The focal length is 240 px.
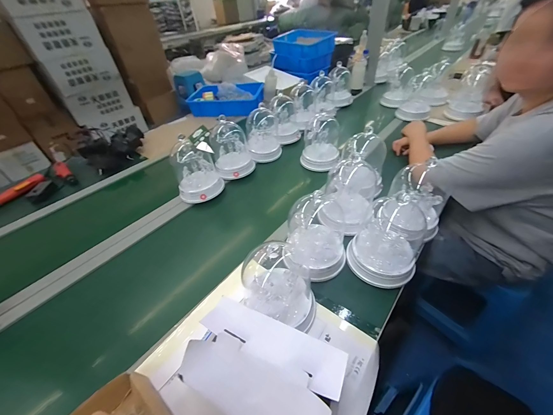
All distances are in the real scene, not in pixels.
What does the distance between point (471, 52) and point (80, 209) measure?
2640 mm

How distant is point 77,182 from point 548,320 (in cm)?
220.7

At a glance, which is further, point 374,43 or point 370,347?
point 374,43

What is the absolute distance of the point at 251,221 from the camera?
2.724 feet

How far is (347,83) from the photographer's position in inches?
53.26

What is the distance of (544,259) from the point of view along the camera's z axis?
68.0 centimetres

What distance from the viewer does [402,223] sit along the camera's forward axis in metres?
0.632

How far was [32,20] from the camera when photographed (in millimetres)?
1710

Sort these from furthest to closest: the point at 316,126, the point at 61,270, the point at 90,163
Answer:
the point at 90,163
the point at 316,126
the point at 61,270

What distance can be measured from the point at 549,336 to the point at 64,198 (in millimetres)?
2174

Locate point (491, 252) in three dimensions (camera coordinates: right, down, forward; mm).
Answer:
(667, 140, 736)

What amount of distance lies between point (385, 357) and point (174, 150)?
1.312 metres

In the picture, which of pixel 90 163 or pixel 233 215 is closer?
pixel 233 215

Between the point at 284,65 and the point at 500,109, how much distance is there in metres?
1.216

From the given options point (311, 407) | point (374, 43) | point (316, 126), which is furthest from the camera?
point (374, 43)

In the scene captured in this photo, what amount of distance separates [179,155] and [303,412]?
71.1 cm

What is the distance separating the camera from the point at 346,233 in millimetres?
621

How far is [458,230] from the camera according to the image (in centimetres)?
81.1

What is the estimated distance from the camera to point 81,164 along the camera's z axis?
1006 millimetres

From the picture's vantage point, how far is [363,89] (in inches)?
57.50

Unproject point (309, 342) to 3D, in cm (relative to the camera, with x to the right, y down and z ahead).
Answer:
(5.2, 21.3, 37.3)

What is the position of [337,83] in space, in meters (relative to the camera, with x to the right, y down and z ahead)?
(0.338, -0.685, 1.313)

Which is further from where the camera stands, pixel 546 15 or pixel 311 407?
pixel 546 15
